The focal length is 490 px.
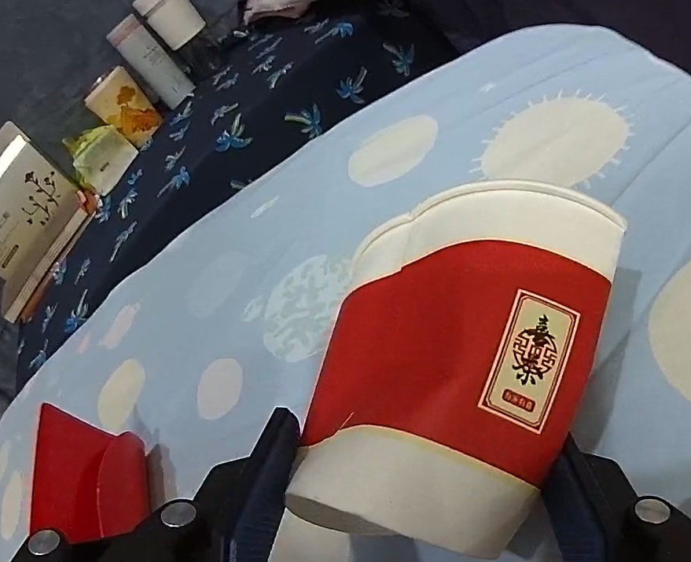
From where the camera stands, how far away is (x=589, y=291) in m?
0.10

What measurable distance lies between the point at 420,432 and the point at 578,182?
0.12 metres

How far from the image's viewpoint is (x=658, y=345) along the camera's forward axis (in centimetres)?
11.0

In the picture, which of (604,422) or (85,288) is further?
(85,288)

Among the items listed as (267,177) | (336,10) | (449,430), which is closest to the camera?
(449,430)

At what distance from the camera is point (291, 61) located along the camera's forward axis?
0.56 m

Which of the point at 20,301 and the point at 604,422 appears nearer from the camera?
the point at 604,422

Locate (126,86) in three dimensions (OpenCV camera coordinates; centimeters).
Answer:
(-36.9, -31.6, 70.1)

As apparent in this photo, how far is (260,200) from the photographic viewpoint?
286 millimetres

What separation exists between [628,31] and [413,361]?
1.625 ft

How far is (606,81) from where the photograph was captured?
0.601 feet

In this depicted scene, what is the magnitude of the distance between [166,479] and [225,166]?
39.8 cm

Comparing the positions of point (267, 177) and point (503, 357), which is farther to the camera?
point (267, 177)

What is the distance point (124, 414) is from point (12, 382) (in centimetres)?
73.5

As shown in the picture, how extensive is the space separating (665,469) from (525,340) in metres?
0.05

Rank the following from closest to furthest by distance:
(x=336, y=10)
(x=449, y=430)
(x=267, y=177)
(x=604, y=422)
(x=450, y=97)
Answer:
(x=449, y=430) → (x=604, y=422) → (x=450, y=97) → (x=267, y=177) → (x=336, y=10)

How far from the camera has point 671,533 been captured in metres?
0.06

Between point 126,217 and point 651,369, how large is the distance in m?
0.58

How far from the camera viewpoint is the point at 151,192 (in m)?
0.56

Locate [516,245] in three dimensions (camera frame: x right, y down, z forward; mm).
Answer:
(37, -8, 102)

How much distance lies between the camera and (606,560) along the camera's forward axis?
0.06 metres

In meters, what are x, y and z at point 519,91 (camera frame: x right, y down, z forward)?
(0.081, -0.092, 0.211)

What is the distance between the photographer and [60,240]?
627 millimetres
